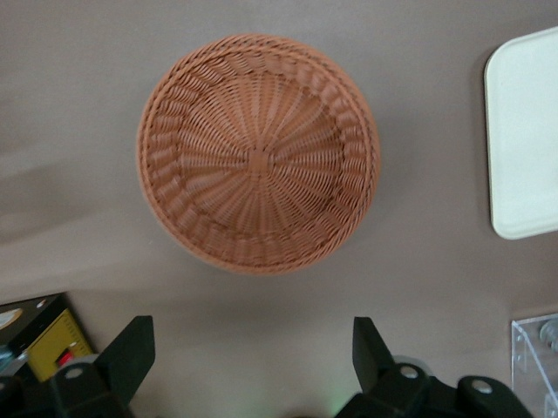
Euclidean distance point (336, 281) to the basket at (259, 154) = 233 mm.
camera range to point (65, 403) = 90 mm.
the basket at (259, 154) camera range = 450 mm.
